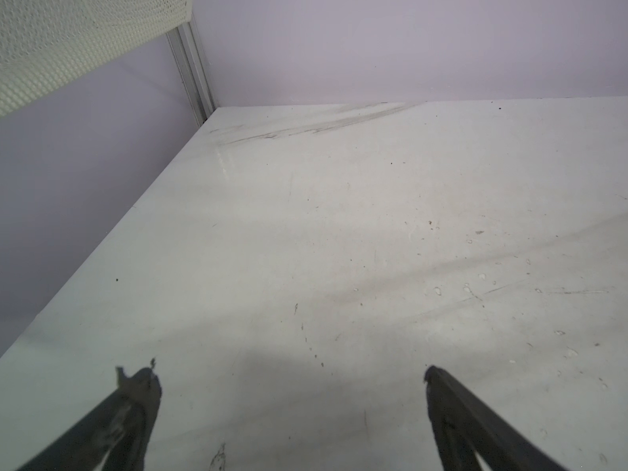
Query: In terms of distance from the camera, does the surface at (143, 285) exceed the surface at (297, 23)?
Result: nope
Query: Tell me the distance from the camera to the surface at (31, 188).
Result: about 0.217 m
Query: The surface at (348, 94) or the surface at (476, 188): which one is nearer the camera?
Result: the surface at (476, 188)
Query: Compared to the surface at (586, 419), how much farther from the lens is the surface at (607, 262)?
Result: about 0.054 m
